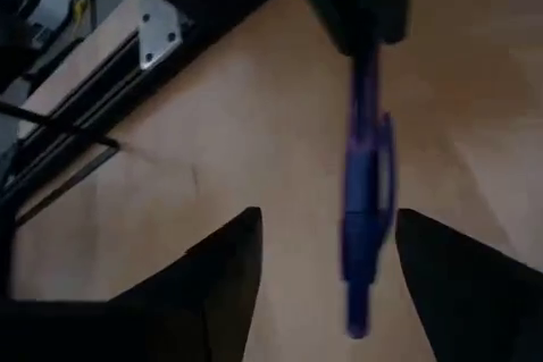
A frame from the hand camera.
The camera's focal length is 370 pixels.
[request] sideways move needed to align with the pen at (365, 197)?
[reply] right 1.1 cm
